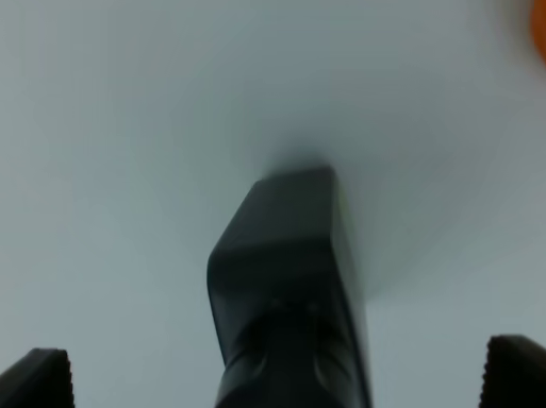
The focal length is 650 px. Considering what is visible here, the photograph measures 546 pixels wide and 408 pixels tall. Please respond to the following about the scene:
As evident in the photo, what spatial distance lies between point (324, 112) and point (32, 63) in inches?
4.81

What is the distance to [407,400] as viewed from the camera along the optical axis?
27.9cm

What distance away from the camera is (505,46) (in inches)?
9.45

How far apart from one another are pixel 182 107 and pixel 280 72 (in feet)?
0.139

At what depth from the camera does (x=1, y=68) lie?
0.269 m

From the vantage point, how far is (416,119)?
250mm

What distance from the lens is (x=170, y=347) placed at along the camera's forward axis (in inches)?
11.35

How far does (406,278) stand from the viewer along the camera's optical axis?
0.266 meters

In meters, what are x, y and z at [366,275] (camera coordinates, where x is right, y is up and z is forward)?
(0.038, -0.030, 0.268)

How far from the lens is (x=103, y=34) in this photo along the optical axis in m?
0.260

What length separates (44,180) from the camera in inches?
10.92

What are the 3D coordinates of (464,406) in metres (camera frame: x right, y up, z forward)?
(0.080, -0.085, 0.276)

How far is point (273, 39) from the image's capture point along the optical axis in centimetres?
25.1

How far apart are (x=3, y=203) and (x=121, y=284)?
0.062m

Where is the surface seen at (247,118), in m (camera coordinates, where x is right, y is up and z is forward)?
(-0.010, 0.034, 0.259)

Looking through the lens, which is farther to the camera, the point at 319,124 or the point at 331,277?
the point at 319,124

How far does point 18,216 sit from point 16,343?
61mm

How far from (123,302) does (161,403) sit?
50 millimetres

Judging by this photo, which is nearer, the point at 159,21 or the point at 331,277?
the point at 331,277

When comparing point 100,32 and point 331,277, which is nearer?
point 331,277
